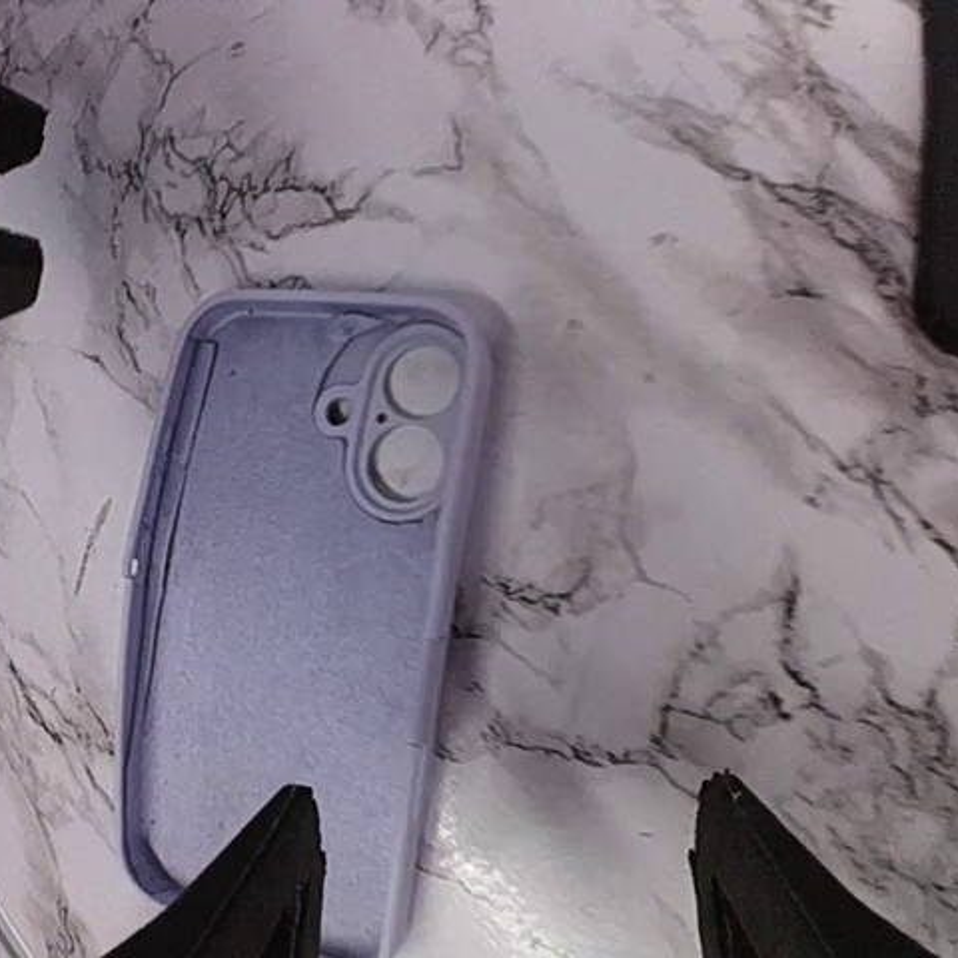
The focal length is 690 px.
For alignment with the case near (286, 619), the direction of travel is left.
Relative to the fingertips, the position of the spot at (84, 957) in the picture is lower.
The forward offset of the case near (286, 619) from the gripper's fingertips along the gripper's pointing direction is 5.5 cm.
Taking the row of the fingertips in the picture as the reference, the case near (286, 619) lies above it.
